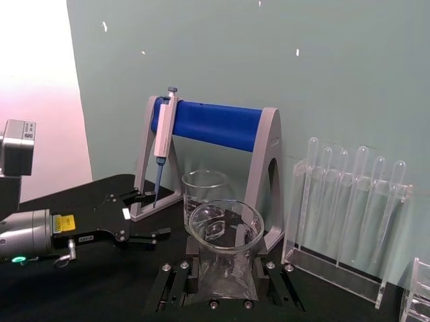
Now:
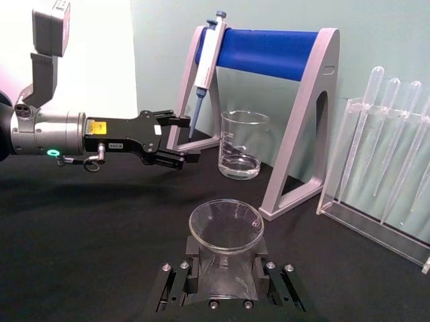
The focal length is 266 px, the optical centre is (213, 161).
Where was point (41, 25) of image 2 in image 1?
[10, 154]
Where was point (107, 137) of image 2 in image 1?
[77, 232]
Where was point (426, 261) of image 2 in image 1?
[377, 298]
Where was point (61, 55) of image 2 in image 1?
[29, 174]
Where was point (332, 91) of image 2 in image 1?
[279, 158]
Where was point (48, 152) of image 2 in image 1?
[13, 260]
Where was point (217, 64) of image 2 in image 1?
[173, 133]
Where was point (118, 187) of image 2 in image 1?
[86, 269]
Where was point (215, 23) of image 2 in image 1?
[168, 98]
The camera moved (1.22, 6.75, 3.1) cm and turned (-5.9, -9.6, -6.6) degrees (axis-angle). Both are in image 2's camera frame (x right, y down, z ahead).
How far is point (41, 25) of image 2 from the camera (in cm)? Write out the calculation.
Same point in image 1: (10, 154)
Lens distortion: small
With the camera's turn undone = (10, 154) rotated by (5.9, 9.6, 6.6) degrees = (75, 110)
Disparity in y = 110 − 25 = 85 px
Pixels from centre = 110 − 161 = -51 px
Depth = (focal length × move down − pixels from centre × move ahead) ÷ disparity = (266 × 6.75 − (-51) × 3.1) ÷ 85 = (1795.5 − (-158.1)) ÷ 85 = 1953.6 ÷ 85 = 23.0 cm
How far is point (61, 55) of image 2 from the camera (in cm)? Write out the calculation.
Same point in image 1: (29, 174)
Lens distortion: small
With the camera's turn undone = (29, 174) rotated by (5.9, 9.6, 6.6) degrees = (89, 130)
Disparity in y = 130 − 55 = 75 px
Pixels from centre = 130 − 161 = -31 px
Depth = (focal length × move down − pixels from centre × move ahead) ÷ disparity = (266 × 6.75 − (-31) × 3.1) ÷ 75 = (1795.5 − (-96.1)) ÷ 75 = 1891.6 ÷ 75 = 25.2 cm
